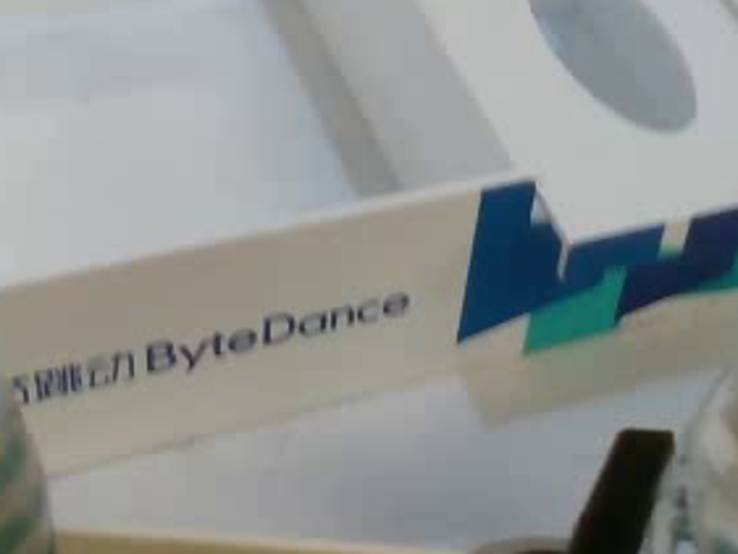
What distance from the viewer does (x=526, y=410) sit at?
47.9 cm

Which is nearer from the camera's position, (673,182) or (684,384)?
(673,182)

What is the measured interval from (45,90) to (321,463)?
0.584ft

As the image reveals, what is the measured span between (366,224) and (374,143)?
5.17 inches

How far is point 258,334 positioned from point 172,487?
5.2 cm

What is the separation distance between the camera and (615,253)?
43.3 cm

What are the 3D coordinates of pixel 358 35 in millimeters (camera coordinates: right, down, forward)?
(-4, -83, 543)

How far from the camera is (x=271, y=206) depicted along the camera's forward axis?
0.526 metres

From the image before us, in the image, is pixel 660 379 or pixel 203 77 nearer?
pixel 660 379

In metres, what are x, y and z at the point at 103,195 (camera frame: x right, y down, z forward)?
(-0.084, -0.026, 0.524)

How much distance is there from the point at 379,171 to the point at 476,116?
0.296ft

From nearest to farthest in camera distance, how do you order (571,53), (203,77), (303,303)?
1. (303,303)
2. (571,53)
3. (203,77)

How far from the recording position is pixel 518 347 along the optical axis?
1.605ft

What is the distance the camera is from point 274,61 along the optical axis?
57.5 centimetres

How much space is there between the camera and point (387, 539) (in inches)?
17.56

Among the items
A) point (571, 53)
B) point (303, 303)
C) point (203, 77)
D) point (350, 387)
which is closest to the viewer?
point (303, 303)

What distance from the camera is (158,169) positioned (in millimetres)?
534

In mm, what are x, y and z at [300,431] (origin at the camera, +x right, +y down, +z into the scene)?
(-20, 45, 470)

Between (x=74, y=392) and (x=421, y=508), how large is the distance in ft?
0.329

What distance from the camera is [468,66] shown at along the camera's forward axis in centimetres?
45.9

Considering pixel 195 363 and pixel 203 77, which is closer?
pixel 195 363

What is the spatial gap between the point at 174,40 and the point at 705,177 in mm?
220

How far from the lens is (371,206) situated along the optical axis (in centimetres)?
41.8
